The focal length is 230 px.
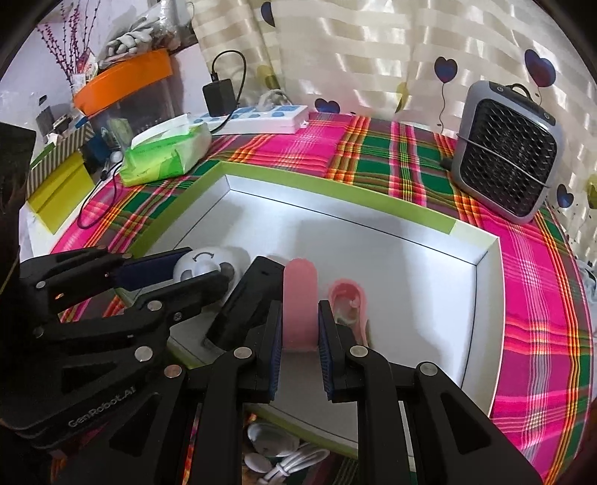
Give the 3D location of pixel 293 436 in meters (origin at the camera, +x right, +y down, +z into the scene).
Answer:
(-0.002, 0.086, 0.080)

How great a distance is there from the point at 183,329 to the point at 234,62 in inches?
17.66

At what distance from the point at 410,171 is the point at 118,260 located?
0.284 meters

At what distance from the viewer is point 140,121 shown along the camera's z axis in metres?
0.367

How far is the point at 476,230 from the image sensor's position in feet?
0.397

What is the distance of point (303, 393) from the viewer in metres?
0.106

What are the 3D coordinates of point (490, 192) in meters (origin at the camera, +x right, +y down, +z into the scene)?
(0.197, -0.059, 0.166)

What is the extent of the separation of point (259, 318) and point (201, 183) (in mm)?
133

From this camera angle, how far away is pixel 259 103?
12.59 inches

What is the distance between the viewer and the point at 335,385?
6.7cm

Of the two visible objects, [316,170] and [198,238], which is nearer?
[198,238]

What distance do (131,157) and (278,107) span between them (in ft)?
0.821

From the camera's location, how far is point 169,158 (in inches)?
9.40

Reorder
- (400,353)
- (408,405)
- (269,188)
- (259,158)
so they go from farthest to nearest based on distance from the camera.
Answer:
(259,158) → (269,188) → (400,353) → (408,405)

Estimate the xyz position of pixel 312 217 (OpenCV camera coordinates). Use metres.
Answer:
(0.012, -0.027, 0.185)

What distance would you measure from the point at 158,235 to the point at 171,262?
0.049 metres

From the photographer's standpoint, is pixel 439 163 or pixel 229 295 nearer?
pixel 229 295

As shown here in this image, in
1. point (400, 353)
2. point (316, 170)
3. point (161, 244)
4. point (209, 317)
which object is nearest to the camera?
point (400, 353)

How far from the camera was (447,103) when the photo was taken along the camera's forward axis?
0.251m

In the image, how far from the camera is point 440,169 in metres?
0.231

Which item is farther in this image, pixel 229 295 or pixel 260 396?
pixel 229 295

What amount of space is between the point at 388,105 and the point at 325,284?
1.118 feet

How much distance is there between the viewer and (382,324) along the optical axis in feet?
0.413
